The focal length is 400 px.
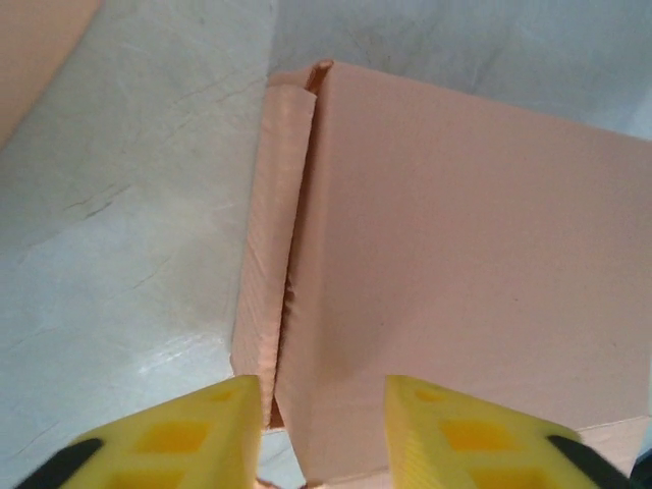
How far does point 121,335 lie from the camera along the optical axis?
0.453 feet

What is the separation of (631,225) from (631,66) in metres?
0.087

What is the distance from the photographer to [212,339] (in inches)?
5.95

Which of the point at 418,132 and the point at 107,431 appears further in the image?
the point at 418,132

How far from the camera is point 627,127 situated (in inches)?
7.65

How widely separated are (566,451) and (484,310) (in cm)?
6.2

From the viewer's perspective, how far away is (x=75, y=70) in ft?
0.356

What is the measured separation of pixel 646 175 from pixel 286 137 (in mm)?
139

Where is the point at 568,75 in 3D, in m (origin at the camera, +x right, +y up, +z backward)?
(0.107, 0.073, -0.171)

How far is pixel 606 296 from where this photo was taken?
0.466 ft

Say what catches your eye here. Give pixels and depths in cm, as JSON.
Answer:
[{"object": "box", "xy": [458, 285], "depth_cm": 11.4}]

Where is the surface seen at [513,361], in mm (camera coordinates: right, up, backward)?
(61, -36, -125)

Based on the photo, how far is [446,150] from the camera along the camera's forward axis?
107 millimetres

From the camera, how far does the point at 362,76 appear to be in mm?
95

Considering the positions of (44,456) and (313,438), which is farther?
(44,456)

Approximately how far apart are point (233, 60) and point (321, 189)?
58 millimetres

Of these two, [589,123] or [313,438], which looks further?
[589,123]

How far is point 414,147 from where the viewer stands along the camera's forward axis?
103mm
